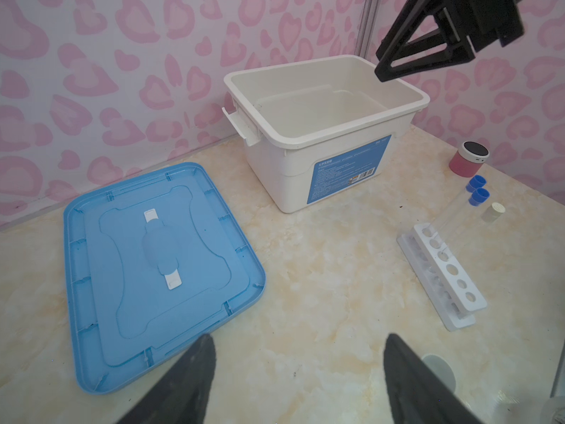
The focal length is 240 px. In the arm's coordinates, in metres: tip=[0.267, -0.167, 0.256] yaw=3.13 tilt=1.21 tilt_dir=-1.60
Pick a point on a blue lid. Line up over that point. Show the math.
Blue lid: at (165, 272)
Spot straight below the gripper: (280, 413)
Gap right in the image ≈ -0.184 m
Gap up in the image ≈ 0.159 m
Image right, in the arm's axes = (cos(yaw), sin(yaw)) = (cos(3.13), sin(3.13)) = (-1.000, 0.012)
Image up, in the arm's axes = (-sin(yaw), cos(yaw)) = (-0.012, -1.000)
Move = gap right × image right + gap up × image up = -0.184 × (-1.000, 0.012) + 0.159 × (-0.012, -1.000) = (0.182, -0.161) m
Target = tip + move = (0.267, -0.167) + (0.182, -0.161) = (0.449, -0.328) m
Distance to move = √(0.182² + (-0.161)²) = 0.243 m
Lined up to begin with (within 0.02 m)? 0.243 ≥ 0.02, so no
